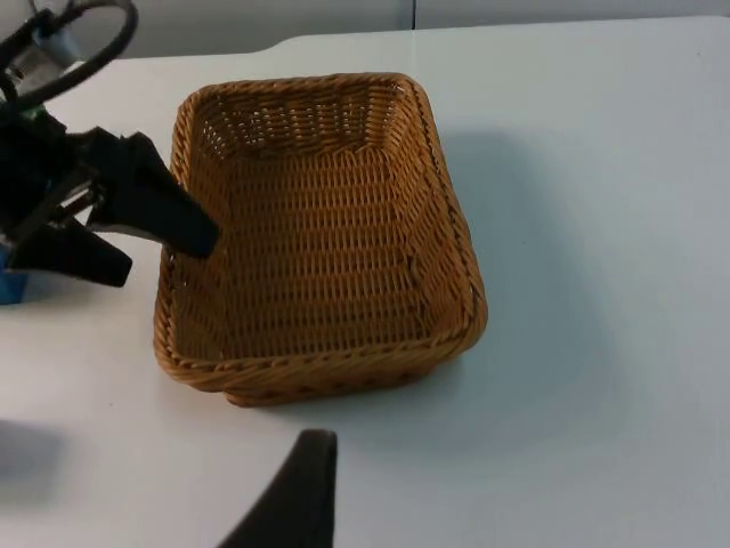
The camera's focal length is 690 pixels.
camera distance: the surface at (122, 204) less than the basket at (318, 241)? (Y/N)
Y
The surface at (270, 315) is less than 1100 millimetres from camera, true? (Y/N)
Y
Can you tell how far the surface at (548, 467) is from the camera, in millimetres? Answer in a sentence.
The distance from the camera to the surface at (548, 467) is 414 millimetres.
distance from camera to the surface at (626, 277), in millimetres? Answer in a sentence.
The estimated depth of the surface at (626, 277) from the camera is 511 millimetres.
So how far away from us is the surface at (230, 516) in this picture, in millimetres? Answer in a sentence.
The surface at (230, 516) is at a depth of 399 millimetres.
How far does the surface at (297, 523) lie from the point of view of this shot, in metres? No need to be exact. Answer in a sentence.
In this image, the depth of the surface at (297, 523) is roughly 0.08 metres.
